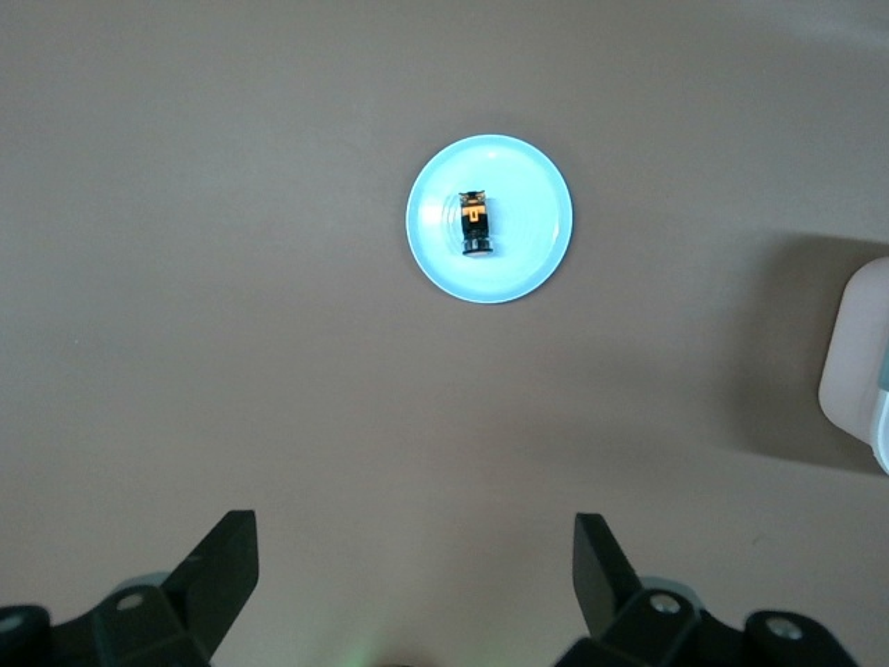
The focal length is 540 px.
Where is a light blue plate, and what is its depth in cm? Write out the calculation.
Position in the image: (529, 200)
Edge pixels: (488, 135), (488, 302)
Span in the image = 302 - 135 = 167 px
Real span ≈ 18.5 cm
Distance from the camera = focal length * real span / span in the image = 540 * 18.5 / 167 = 59.8 cm
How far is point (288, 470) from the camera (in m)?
0.681
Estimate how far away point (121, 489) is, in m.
0.705
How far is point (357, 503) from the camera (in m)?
0.679
